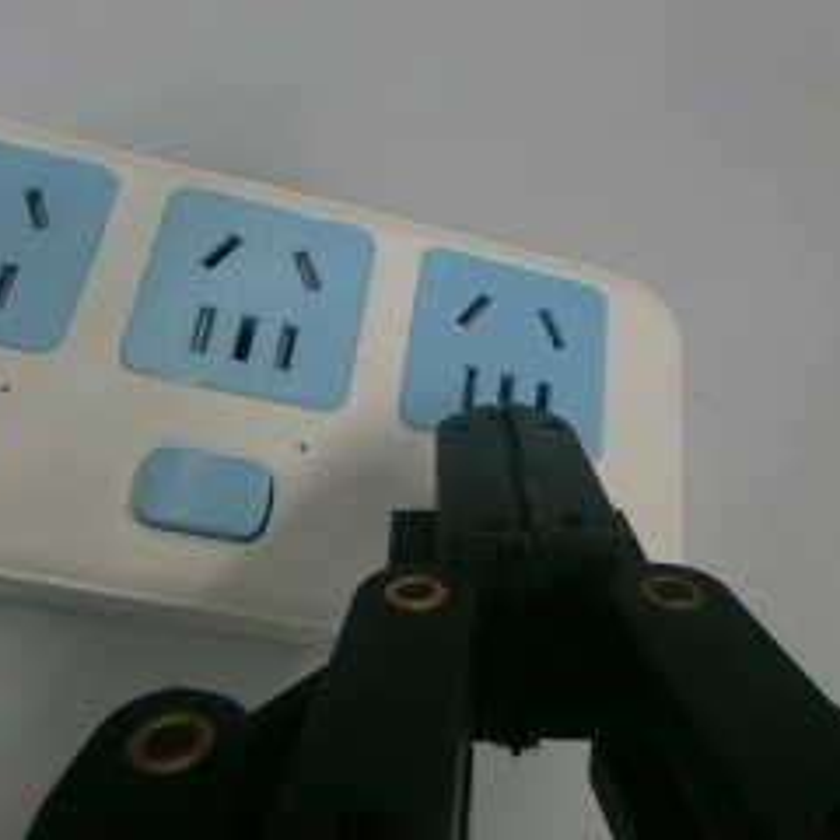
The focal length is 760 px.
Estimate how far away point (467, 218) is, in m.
0.172
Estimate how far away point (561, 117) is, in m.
0.190
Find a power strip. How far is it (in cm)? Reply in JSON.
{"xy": [78, 369], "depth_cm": 10.9}
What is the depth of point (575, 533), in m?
0.077
